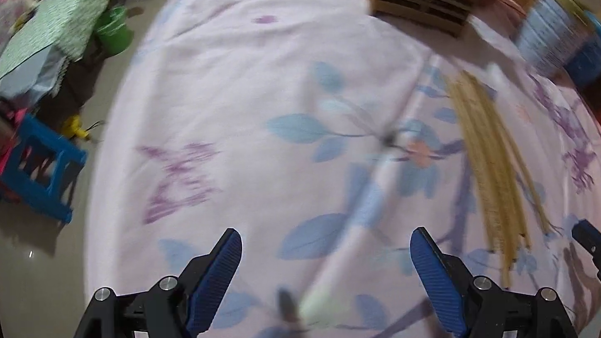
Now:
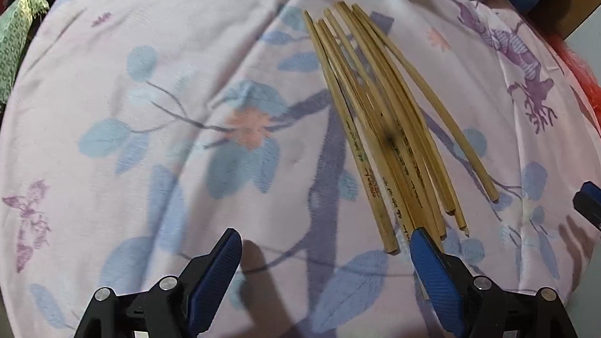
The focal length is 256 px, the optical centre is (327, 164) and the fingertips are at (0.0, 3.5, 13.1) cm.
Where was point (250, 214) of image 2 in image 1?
[421, 211]
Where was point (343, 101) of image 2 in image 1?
[474, 148]
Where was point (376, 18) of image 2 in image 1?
[485, 88]
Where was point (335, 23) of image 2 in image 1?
[465, 89]
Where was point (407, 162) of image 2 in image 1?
[505, 196]
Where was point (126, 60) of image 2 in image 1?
[311, 69]
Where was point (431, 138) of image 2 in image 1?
[516, 185]
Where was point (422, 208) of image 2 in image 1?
[509, 228]
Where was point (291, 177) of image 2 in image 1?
[444, 192]
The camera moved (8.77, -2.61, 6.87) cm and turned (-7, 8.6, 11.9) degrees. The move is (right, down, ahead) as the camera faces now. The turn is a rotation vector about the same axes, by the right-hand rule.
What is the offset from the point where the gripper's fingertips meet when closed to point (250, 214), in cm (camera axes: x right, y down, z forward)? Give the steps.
Match in image 1: (421, 211)
Lens distortion: too large to triangulate
Depth by eye ≈ 12.9 cm
Right of the camera ≈ -4.1 cm
Down from the camera ≈ 2.6 cm
Offset = (right, down, depth) - fingertips = (-4.1, 2.6, 12.9) - (0.0, 3.5, 13.1) = (-4.1, -0.9, -0.2) cm
Between the fingers? maybe
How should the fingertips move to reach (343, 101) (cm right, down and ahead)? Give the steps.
Match in image 1: (474, 148)
Lens distortion: too large to triangulate
Depth by eye ≈ 16.7 cm
Right of the camera = (x - centre x) * depth / focal length = (343 - 327) * 16.7 / 256 = 1.0 cm
Down from the camera = (y - centre y) * depth / focal length = (101 - 164) * 16.7 / 256 = -4.1 cm
Offset = (right, down, depth) - fingertips = (1.0, -4.1, 16.7) - (0.0, 3.5, 13.1) = (1.0, -7.6, 3.6) cm
Between the fingers? no
